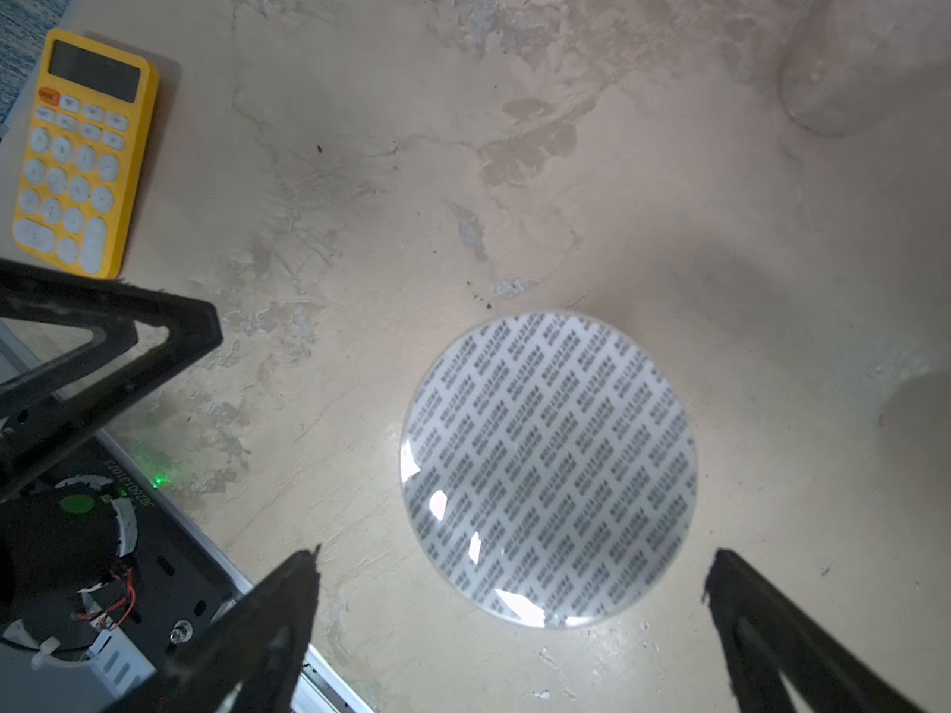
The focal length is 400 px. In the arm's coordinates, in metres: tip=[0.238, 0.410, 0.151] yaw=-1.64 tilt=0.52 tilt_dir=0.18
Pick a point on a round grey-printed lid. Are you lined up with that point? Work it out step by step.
Round grey-printed lid: at (548, 469)
Spot straight below the gripper: (525, 546)
Offset right in the picture: about 0.007 m
Offset up in the picture: about 0.021 m
Picture right, in the arm's axes = (cos(yaw), sin(yaw)) = (cos(-1.64), sin(-1.64)) = (-0.069, -0.998)
Picture up, in the arm's axes = (-sin(yaw), cos(yaw)) = (0.998, -0.069)
Move = offset right * picture right + offset up * picture up = 0.007 * (-0.069, -0.998) + 0.021 * (0.998, -0.069) = (0.020, -0.008) m
Goal = tip + move = (0.238, 0.410) + (0.020, -0.008) = (0.258, 0.402) m
Length of the move = sqrt(0.020^2 + (-0.008)^2) = 0.022 m
Lined up (within 0.02 m)? 0.022 >= 0.02, so no
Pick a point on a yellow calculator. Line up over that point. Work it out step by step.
Yellow calculator: at (82, 154)
Spot straight below the gripper: (525, 546)
Offset right in the picture: about -0.307 m
Offset up in the picture: about 0.176 m
Picture right, in the arm's axes = (cos(yaw), sin(yaw)) = (cos(-1.64), sin(-1.64)) = (-0.069, -0.998)
Picture up, in the arm's axes = (-sin(yaw), cos(yaw)) = (0.998, -0.069)
Move = offset right * picture right + offset up * picture up = -0.307 * (-0.069, -0.998) + 0.176 * (0.998, -0.069) = (0.197, 0.294) m
Goal = tip + move = (0.238, 0.410) + (0.197, 0.294) = (0.435, 0.704) m
Length of the move = sqrt(0.197^2 + 0.294^2) = 0.354 m
Lined up to begin with (within 0.02 m)? 0.354 >= 0.02, so no
